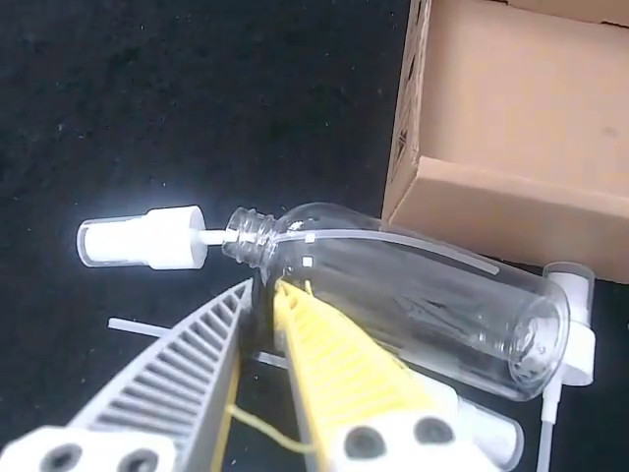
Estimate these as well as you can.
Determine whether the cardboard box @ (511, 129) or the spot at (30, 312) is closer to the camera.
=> the spot at (30, 312)
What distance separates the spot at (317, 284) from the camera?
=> 14.8 centimetres
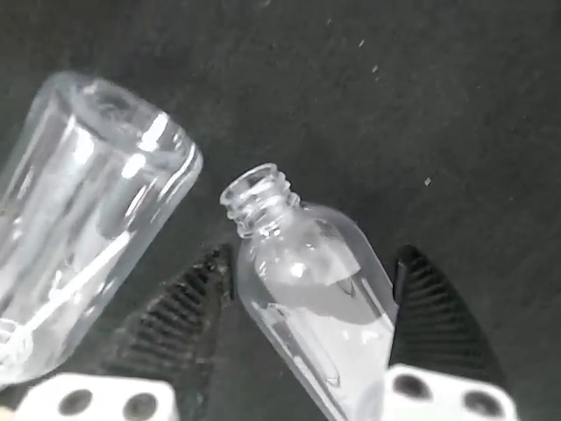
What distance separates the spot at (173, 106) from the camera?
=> 12.0 centimetres
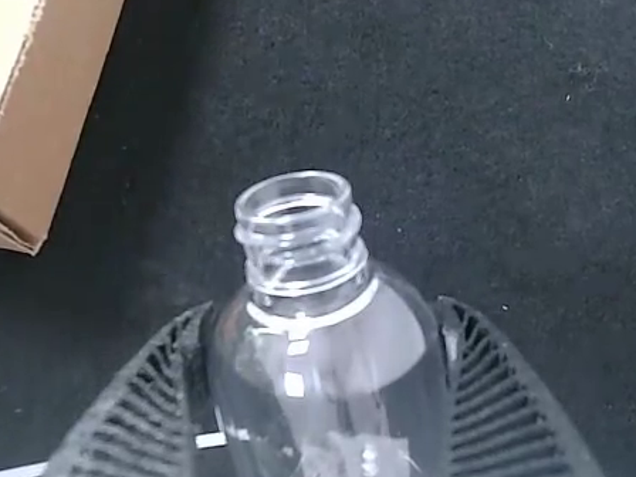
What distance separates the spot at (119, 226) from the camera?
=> 20.4 centimetres
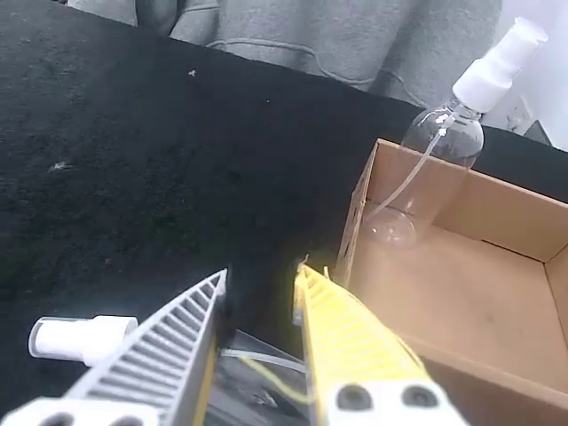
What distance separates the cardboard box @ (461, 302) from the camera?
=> 26.5 centimetres
